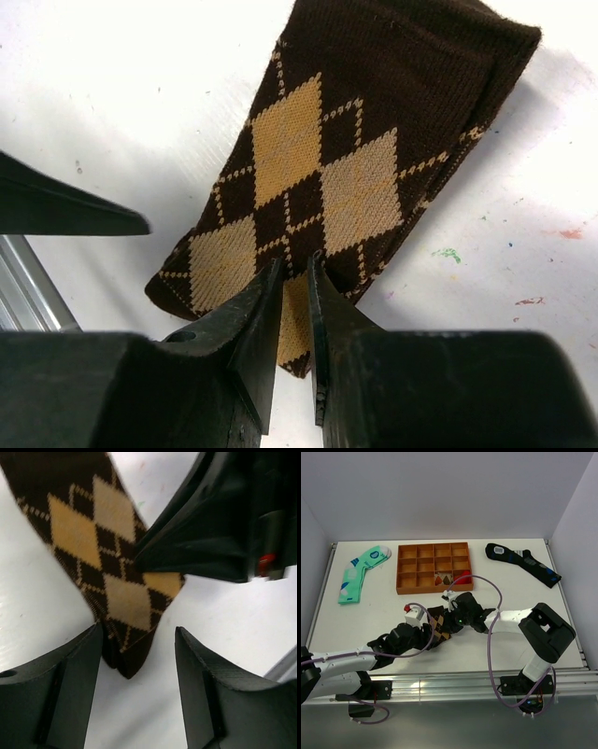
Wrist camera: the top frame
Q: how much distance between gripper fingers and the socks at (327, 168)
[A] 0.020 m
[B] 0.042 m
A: B
